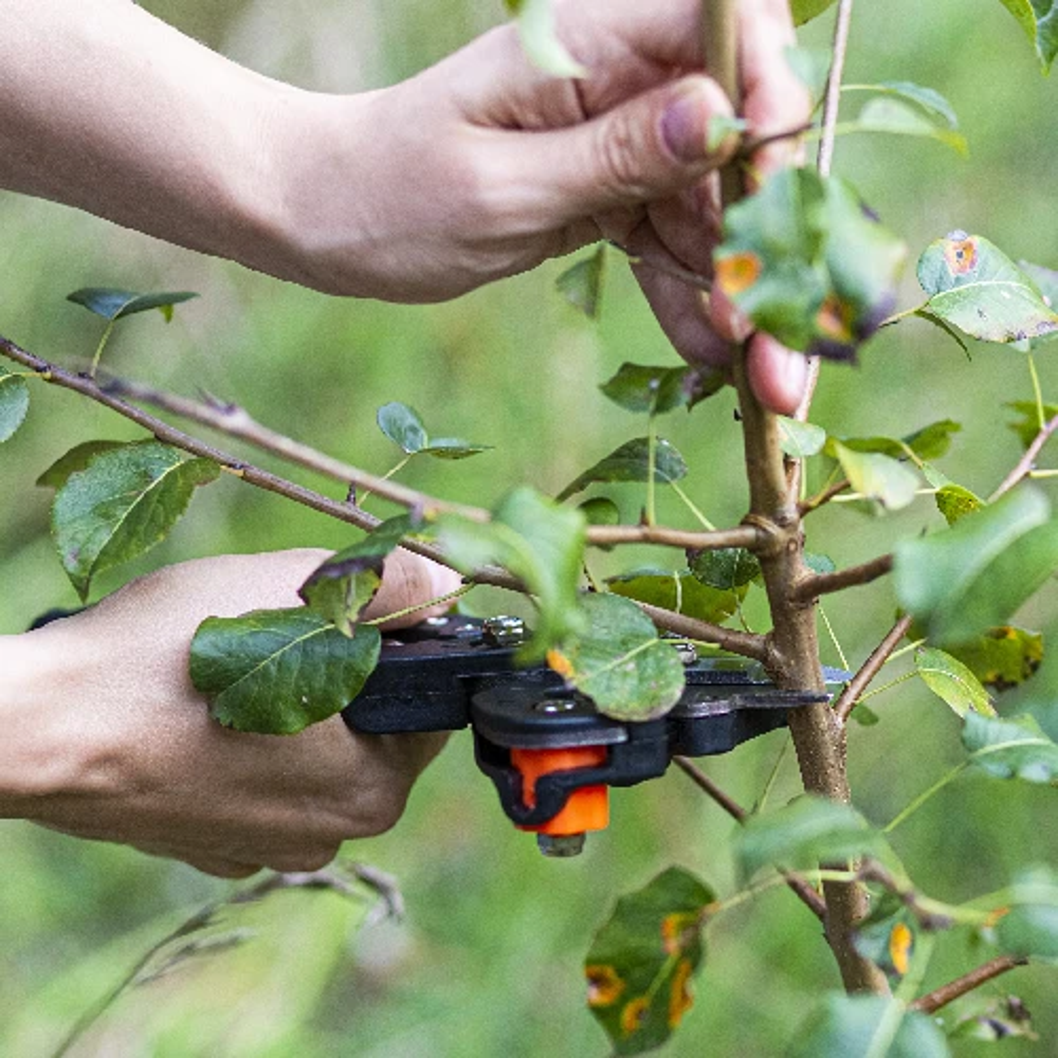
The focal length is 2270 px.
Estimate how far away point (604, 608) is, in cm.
62.7
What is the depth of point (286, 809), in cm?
79.7
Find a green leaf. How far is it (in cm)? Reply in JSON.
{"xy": [809, 263], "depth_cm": 53.6}
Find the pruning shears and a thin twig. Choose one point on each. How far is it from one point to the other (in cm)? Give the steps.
Pruning shears: pixel (559, 722), depth ≈ 62.5 cm
Thin twig: pixel (743, 817), depth ≈ 65.2 cm
Difference in the image plane ≈ 6.1 cm
Depth difference = 65.2 - 62.5 = 2.7 cm
Total distance = sqrt(difference in the image plane^2 + depth difference^2) = sqrt(6.1^2 + 2.7^2) = 6.7 cm
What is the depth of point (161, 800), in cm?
77.3
